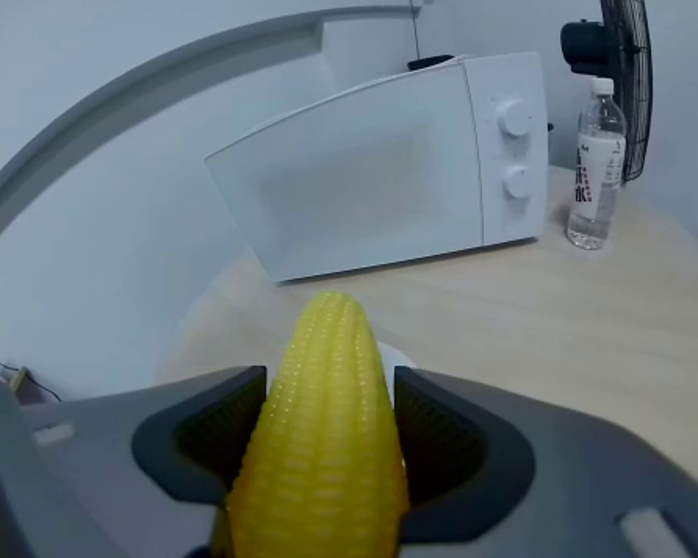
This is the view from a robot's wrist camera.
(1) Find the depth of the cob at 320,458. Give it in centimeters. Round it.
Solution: 6 cm.
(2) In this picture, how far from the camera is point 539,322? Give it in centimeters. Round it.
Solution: 22 cm.
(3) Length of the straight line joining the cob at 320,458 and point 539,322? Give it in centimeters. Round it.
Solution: 27 cm.
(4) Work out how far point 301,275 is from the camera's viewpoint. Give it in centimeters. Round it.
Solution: 40 cm.
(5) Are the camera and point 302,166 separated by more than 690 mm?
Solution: No.
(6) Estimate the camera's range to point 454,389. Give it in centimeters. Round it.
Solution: 7 cm.
